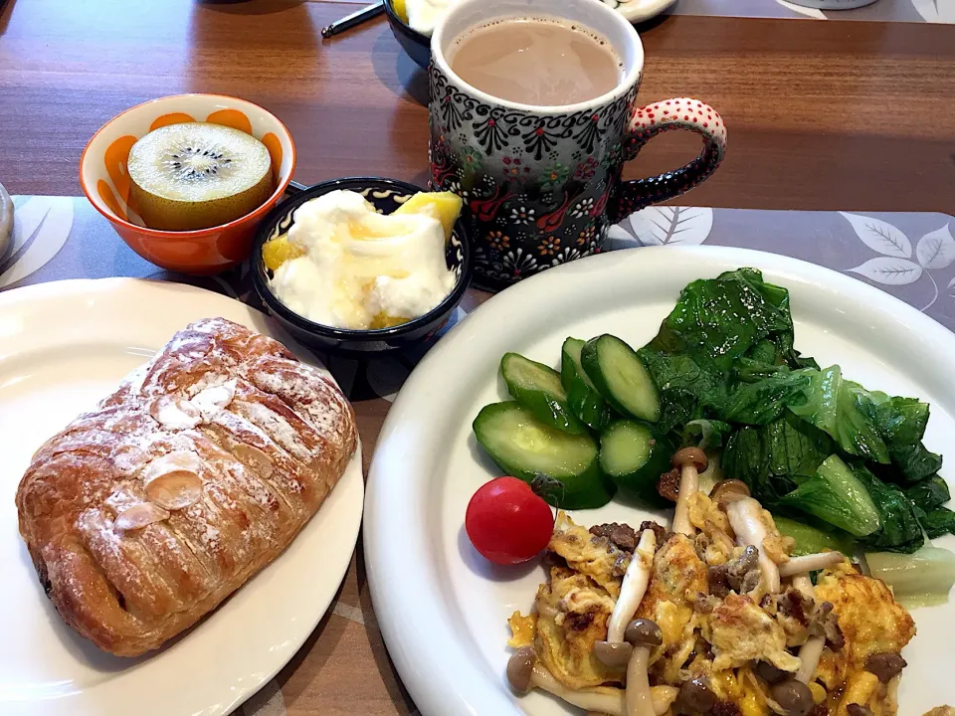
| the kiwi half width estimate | 6.2 cm |
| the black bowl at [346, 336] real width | 8.9 cm |
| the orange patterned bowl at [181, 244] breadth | 9.4 cm |
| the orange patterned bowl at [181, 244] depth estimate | 44.2 cm |
